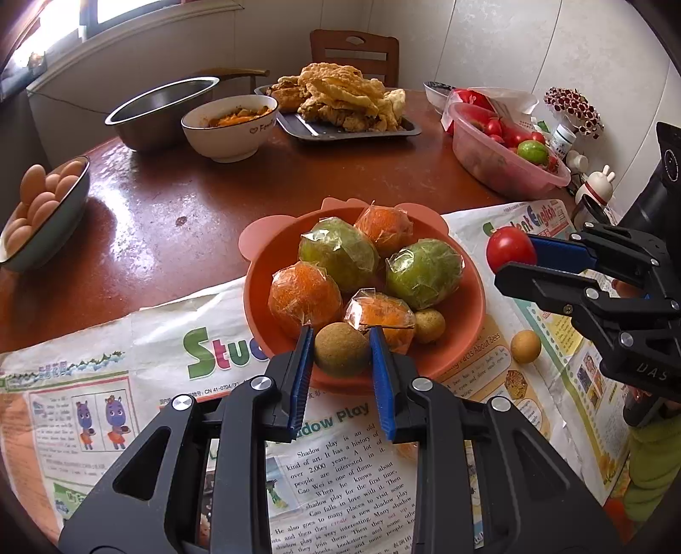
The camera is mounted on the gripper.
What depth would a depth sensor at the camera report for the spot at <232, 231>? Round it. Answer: 20 cm
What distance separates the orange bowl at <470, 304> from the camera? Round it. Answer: 16 cm
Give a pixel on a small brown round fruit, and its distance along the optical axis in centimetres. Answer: <341, 349>, 11 cm
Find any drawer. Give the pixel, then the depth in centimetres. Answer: I don't see the drawer anywhere in the frame.
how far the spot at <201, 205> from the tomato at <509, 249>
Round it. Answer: 25 cm
